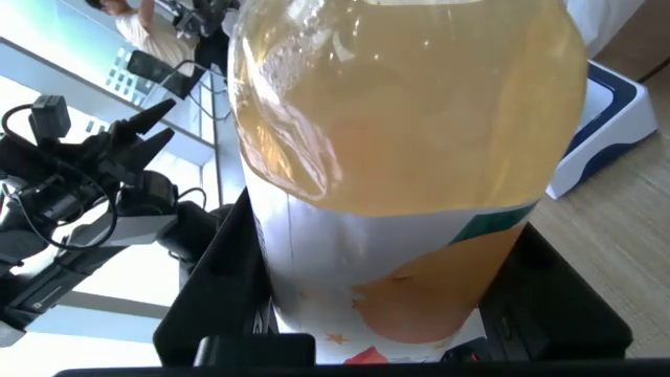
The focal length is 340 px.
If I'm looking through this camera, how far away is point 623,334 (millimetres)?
68
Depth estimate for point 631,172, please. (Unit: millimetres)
321
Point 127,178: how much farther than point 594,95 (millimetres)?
127
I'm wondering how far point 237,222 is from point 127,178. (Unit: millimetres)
418
